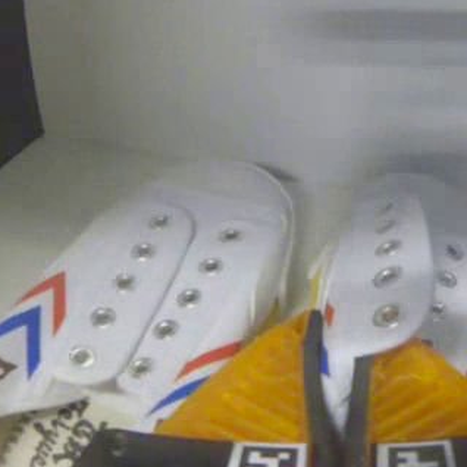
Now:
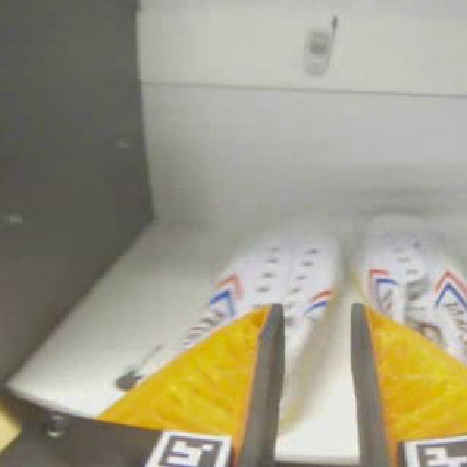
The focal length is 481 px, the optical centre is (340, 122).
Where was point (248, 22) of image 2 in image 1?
out of view
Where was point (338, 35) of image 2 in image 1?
out of view
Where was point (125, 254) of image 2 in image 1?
out of view
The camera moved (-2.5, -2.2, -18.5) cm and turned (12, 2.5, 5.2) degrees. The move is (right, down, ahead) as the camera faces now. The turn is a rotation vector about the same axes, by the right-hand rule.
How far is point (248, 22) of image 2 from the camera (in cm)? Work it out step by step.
Same point in image 1: out of view, so can't triangulate
Depth ≈ 40.1 cm
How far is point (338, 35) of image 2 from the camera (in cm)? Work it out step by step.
Same point in image 1: out of view, so can't triangulate
Depth ≈ 39.9 cm
